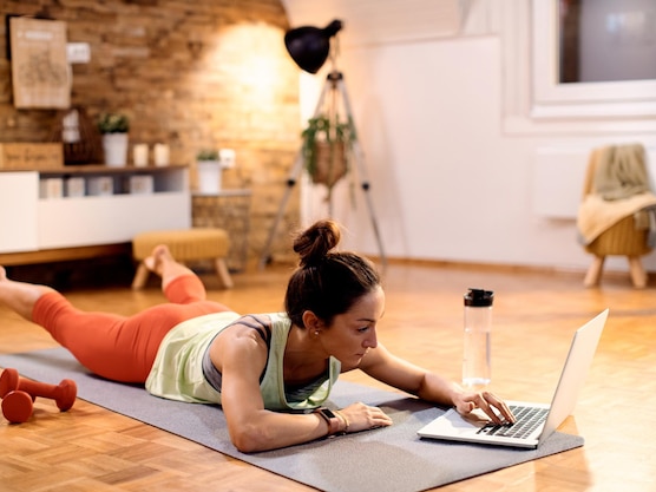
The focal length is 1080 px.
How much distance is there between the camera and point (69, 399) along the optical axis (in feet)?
10.0

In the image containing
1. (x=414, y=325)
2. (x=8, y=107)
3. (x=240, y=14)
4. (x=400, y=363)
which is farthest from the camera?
(x=240, y=14)

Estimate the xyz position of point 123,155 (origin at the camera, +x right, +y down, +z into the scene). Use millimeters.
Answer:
(-1164, -517, 6101)

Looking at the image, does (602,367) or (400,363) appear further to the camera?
(602,367)

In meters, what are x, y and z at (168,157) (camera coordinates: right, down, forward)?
(-0.96, -0.53, 6.42)

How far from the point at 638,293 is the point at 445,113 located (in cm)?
191

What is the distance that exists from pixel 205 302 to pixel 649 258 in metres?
3.38

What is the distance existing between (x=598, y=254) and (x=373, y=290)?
3.44 m

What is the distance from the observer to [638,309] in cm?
488

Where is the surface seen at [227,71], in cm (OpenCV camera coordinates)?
(-66, -114, 701)

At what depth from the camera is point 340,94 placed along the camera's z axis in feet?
23.5

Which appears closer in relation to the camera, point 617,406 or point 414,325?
point 617,406

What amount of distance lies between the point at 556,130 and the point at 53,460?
14.4 ft

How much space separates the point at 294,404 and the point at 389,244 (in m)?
4.38

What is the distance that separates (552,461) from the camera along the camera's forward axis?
8.15ft

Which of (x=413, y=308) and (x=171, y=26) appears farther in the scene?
(x=171, y=26)

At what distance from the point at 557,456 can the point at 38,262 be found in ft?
12.9

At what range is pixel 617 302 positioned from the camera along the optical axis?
512 centimetres

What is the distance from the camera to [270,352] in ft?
8.65

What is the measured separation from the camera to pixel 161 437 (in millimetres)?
2771

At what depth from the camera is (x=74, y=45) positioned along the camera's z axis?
609 centimetres

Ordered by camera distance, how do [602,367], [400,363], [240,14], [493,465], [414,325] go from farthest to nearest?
1. [240,14]
2. [414,325]
3. [602,367]
4. [400,363]
5. [493,465]

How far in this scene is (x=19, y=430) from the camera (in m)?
2.87
